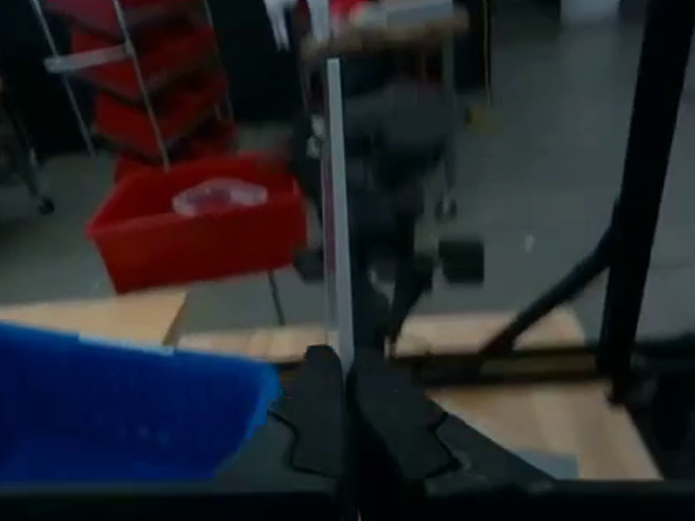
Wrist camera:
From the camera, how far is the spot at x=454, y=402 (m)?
0.83 m
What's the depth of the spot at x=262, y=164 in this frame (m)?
1.56 m
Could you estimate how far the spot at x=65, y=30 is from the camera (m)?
2.66 m
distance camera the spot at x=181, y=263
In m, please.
1.33 m
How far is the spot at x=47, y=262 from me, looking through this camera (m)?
3.03 m
